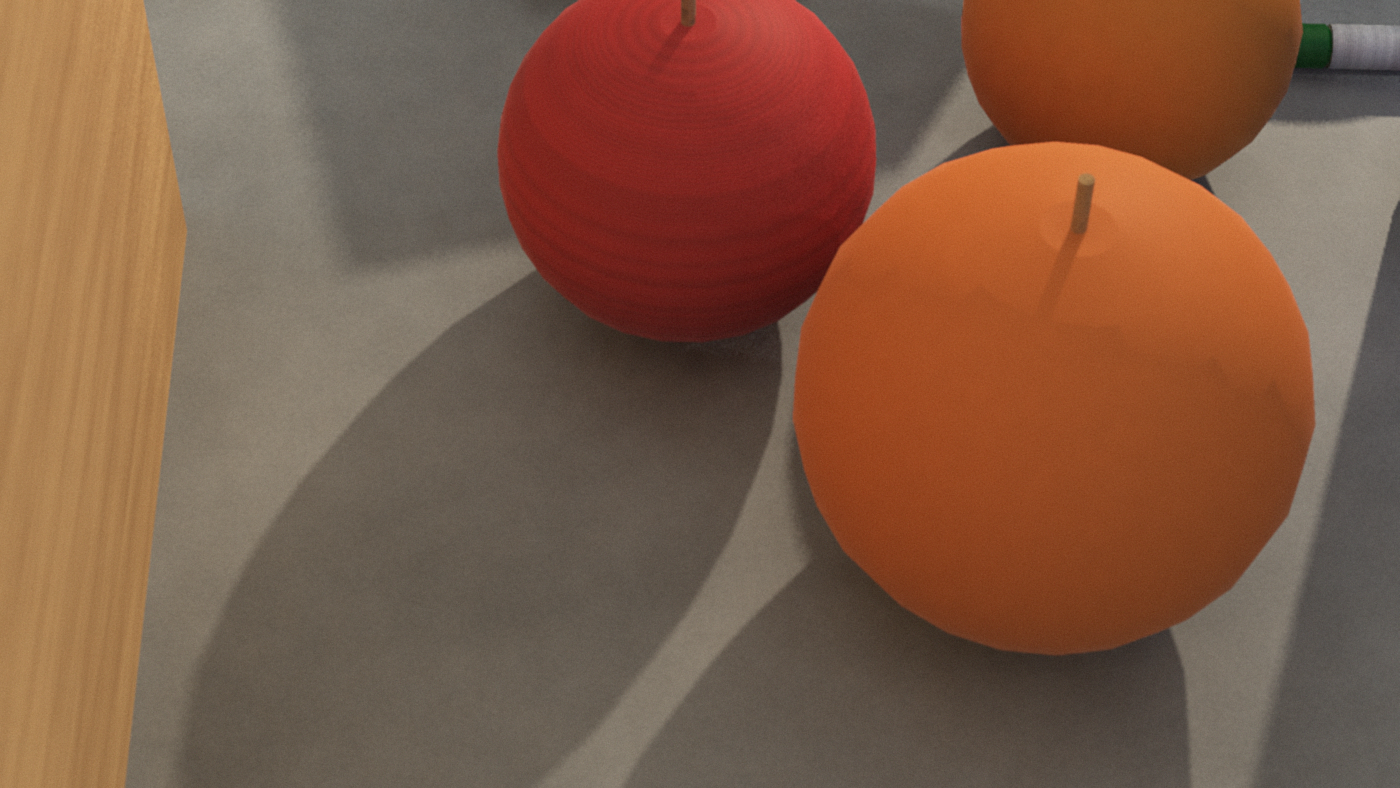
The estimated depth of the surface at (1205, 682) from the camera is 17 inches.
From where the picture was taken, the surface at (528, 122) is about 18 inches away.
In this photo, of the surface at (1259, 427) and the surface at (1181, 166), the more distant one is the surface at (1181, 166).
